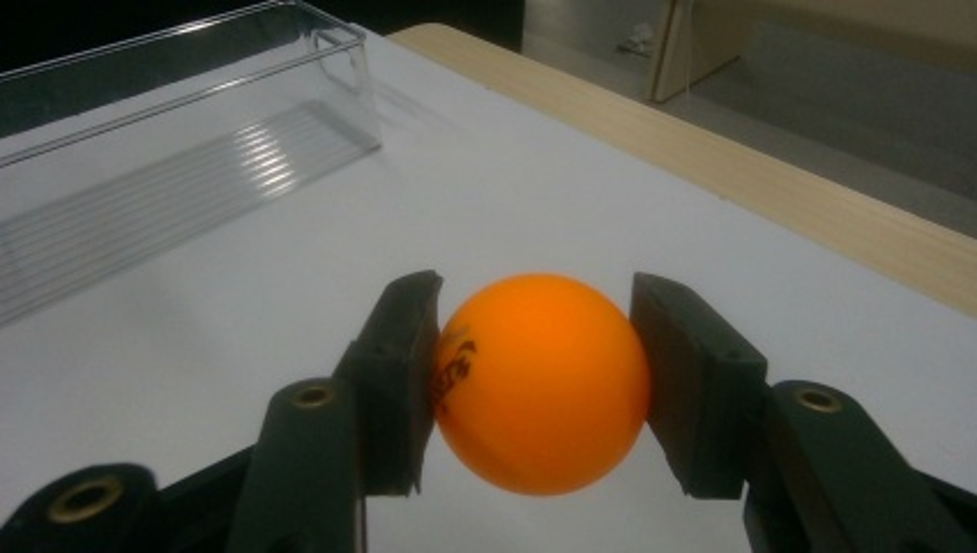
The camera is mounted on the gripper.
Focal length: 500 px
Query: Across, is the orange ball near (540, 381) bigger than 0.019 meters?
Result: Yes.
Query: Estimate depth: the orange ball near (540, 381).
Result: Around 7.4 centimeters.
